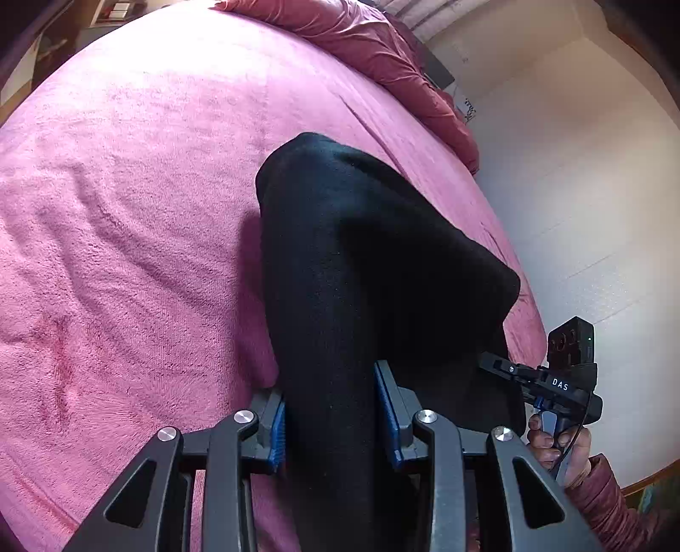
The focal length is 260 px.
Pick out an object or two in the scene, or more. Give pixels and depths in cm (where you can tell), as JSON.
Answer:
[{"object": "pink blanket", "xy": [140, 221], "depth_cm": 11.3}, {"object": "black pants", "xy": [366, 263], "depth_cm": 11.9}, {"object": "crumpled red duvet", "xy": [374, 47]}, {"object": "white wall", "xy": [595, 204]}]

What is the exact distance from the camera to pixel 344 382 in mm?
92

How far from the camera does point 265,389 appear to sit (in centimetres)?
9.8

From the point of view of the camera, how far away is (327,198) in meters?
0.111

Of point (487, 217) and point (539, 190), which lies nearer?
point (487, 217)

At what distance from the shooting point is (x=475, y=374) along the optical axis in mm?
230

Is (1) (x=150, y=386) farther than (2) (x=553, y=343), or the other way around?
(2) (x=553, y=343)

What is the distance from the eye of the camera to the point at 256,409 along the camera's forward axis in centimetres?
8.5

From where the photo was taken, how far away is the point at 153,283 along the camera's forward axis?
112mm

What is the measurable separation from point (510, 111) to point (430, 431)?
269.5 cm

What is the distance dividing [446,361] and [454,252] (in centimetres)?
9.7

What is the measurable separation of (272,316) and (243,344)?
42 mm

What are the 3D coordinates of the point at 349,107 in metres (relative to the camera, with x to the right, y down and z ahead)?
(0.027, -0.334, 0.374)

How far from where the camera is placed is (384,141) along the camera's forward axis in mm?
386

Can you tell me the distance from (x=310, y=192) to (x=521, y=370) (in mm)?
260

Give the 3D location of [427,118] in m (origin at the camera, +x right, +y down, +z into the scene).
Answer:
(0.435, -0.831, 0.958)

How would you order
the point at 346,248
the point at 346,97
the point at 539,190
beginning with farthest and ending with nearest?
the point at 539,190 → the point at 346,97 → the point at 346,248

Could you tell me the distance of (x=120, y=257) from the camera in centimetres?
10.2
